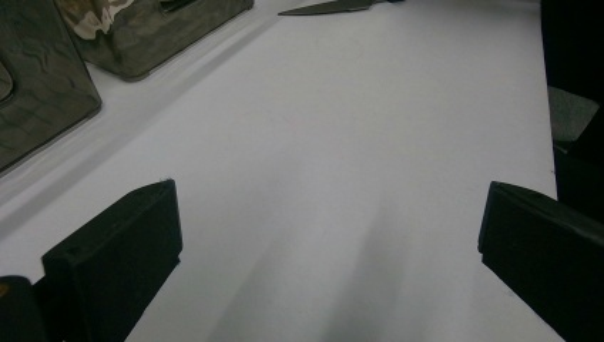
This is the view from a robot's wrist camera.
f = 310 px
Prompt: what is distance of the spot at pixel 215,110 to the camera
In inches, please. No need to be exact. Reply in plain English.
Response: About 8 inches from the camera.

Prompt: what is distance of the spot at pixel 289,325 to the camera
In inches, please. No need to be exact. Reply in plain English.
Response: About 5 inches from the camera.

Prompt: what is distance of the spot at pixel 324,198 to the camera
In inches, please. No need to be exact. Reply in plain English.
Response: About 6 inches from the camera.

Prompt: what is distance of the spot at pixel 483,291 to the camera
In inches, please. No need to be exact. Reply in plain English.
Response: About 6 inches from the camera.

